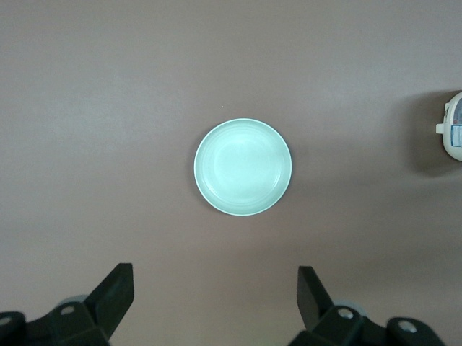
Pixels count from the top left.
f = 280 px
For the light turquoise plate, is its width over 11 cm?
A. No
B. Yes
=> B
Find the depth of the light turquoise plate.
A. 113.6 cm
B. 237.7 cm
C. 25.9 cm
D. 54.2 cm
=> D
